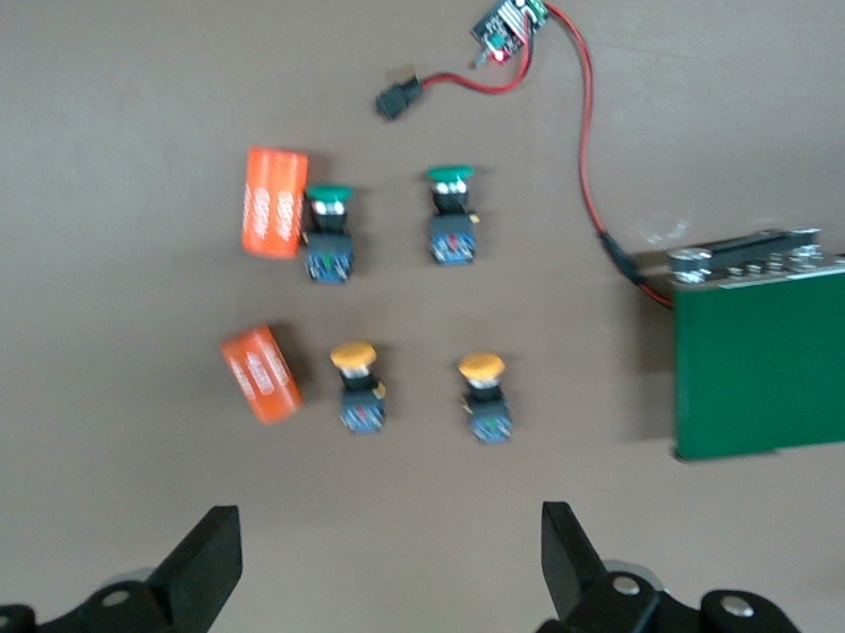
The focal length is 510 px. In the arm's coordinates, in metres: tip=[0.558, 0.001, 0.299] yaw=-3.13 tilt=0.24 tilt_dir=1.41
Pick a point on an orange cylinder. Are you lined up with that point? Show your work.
Orange cylinder: at (277, 172)
Going straight down, the gripper lands at: (428, 279)
Error right in the image ≈ -0.115 m
Error up in the image ≈ 0.097 m
Image right, in the arm's axes = (cos(yaw), sin(yaw)) = (cos(-3.13), sin(-3.13)) = (-1.000, -0.012)
Image up, in the arm's axes = (-sin(yaw), cos(yaw)) = (0.012, -1.000)
Move = error right × image right + error up × image up = -0.115 × (-1.000, -0.012) + 0.097 × (0.012, -1.000) = (0.116, -0.096) m
Target = tip + move = (0.558, 0.001) + (0.116, -0.096) = (0.674, -0.095) m
Distance to move = √(0.116² + (-0.096)²) = 0.151 m
Lined up (within 0.02 m)? 0.151 ≥ 0.02, so no
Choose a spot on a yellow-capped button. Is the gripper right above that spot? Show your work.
Yellow-capped button: at (485, 365)
Going straight down, the gripper lands at: (428, 279)
Error right in the image ≈ 0.049 m
Error up in the image ≈ -0.072 m
Image right, in the arm's axes = (cos(yaw), sin(yaw)) = (cos(-3.13), sin(-3.13)) = (-1.000, -0.012)
Image up, in the arm's axes = (-sin(yaw), cos(yaw)) = (0.012, -1.000)
Move = error right × image right + error up × image up = 0.049 × (-1.000, -0.012) + (-0.072) × (0.012, -1.000) = (-0.050, 0.071) m
Target = tip + move = (0.558, 0.001) + (-0.050, 0.071) = (0.508, 0.072) m
Distance to move = √((-0.050)² + 0.071²) = 0.087 m
Lined up (within 0.02 m)? 0.087 ≥ 0.02, so no
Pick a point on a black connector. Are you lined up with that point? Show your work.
Black connector: at (400, 95)
Going straight down, the gripper lands at: (428, 279)
Error right in the image ≈ -0.019 m
Error up in the image ≈ 0.152 m
Image right, in the arm's axes = (cos(yaw), sin(yaw)) = (cos(-3.13), sin(-3.13)) = (-1.000, -0.012)
Image up, in the arm's axes = (-sin(yaw), cos(yaw)) = (0.012, -1.000)
Move = error right × image right + error up × image up = -0.019 × (-1.000, -0.012) + 0.152 × (0.012, -1.000) = (0.021, -0.152) m
Target = tip + move = (0.558, 0.001) + (0.021, -0.152) = (0.579, -0.151) m
Distance to move = √(0.021² + (-0.152)²) = 0.153 m
Lined up (within 0.02 m)? 0.153 ≥ 0.02, so no
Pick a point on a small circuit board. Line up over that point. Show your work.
Small circuit board: at (499, 32)
Going straight down, the gripper lands at: (428, 279)
Error right in the image ≈ 0.058 m
Error up in the image ≈ 0.195 m
Image right, in the arm's axes = (cos(yaw), sin(yaw)) = (cos(-3.13), sin(-3.13)) = (-1.000, -0.012)
Image up, in the arm's axes = (-sin(yaw), cos(yaw)) = (0.012, -1.000)
Move = error right × image right + error up × image up = 0.058 × (-1.000, -0.012) + 0.195 × (0.012, -1.000) = (-0.056, -0.196) m
Target = tip + move = (0.558, 0.001) + (-0.056, -0.196) = (0.502, -0.195) m
Distance to move = √((-0.056)² + (-0.196)²) = 0.204 m
Lined up before moving (within 0.02 m)? 0.204 ≥ 0.02, so no
